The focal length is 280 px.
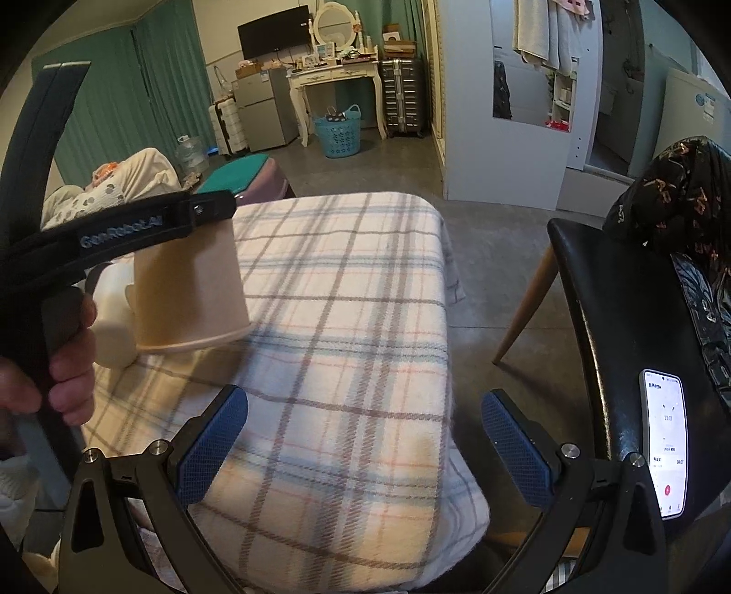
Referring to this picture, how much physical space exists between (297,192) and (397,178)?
59.2 cm

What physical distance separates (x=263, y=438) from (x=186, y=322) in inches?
3.50

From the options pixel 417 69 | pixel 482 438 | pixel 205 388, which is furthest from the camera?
pixel 417 69

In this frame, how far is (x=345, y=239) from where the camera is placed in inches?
11.32

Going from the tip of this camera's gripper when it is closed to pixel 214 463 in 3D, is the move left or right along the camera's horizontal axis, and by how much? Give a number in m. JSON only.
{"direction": "left", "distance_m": 0.052}

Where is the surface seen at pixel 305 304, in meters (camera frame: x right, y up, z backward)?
(-0.051, 0.002, -0.236)

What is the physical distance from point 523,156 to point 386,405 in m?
1.335

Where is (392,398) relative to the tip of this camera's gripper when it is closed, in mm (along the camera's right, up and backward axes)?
(16, -22, -43)

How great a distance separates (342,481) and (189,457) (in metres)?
0.105

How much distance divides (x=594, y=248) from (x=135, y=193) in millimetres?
1918

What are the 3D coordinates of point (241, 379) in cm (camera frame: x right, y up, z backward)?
(-9.4, -5.4, -19.4)

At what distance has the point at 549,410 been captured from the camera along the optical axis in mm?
615

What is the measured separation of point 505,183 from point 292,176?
1.347m

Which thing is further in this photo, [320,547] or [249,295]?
[249,295]

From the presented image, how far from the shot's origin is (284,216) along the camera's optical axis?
340 millimetres

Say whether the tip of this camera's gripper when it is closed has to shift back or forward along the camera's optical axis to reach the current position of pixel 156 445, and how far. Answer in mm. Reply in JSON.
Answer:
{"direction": "back", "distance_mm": 68}

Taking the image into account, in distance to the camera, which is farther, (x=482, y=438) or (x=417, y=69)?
(x=417, y=69)

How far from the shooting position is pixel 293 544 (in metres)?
0.115

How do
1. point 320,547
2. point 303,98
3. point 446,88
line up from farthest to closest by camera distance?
1. point 303,98
2. point 446,88
3. point 320,547

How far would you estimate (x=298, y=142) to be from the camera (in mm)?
2325

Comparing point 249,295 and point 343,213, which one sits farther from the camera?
point 343,213

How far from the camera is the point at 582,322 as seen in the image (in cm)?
26.3

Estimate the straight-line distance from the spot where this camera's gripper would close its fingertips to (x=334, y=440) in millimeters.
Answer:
58

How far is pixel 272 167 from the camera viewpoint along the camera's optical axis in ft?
2.155

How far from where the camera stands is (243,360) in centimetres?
20.5

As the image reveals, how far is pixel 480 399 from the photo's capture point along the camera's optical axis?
67.9cm

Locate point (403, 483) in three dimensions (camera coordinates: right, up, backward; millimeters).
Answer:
(22, -100, -137)
